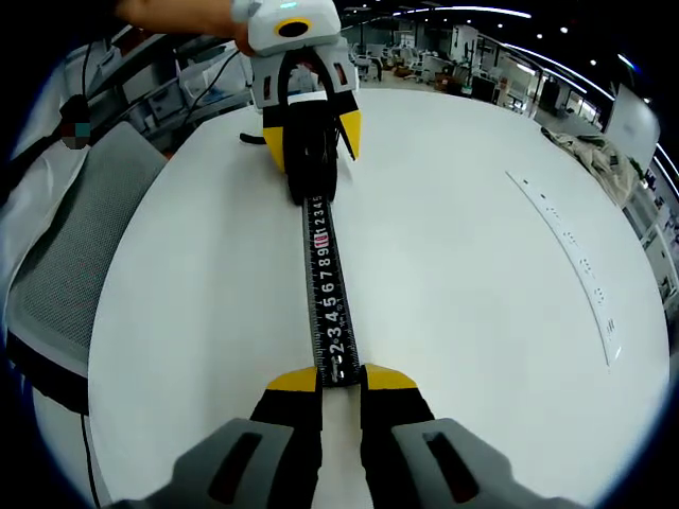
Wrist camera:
**Question:** Say which is more distant from the camera: point (x=474, y=215) or point (x=396, y=261).
**Answer:** Point (x=474, y=215)

**Question:** quick check: point (x=218, y=146) or point (x=525, y=340) closer to cam?
**Answer:** Point (x=525, y=340)

**Question:** Now find how far point (x=503, y=241) is from point (x=525, y=340).
**Answer:** About 9.8 centimetres

**Question:** Can you tell how far point (x=254, y=172) is from the camera?
**Answer:** About 24.8 centimetres

**Question:** Roughly how far is point (x=474, y=215) from point (x=218, y=146) in the actual scene?
**Answer:** About 40.7 centimetres

**Question:** Which sits further from the lens, point (x=204, y=367) or point (x=503, y=241)?
**Answer:** Point (x=503, y=241)

**Question:** What's the as-the-crow-flies distance from point (x=254, y=172) to point (x=396, y=261)?
**Answer:** About 20.4 centimetres

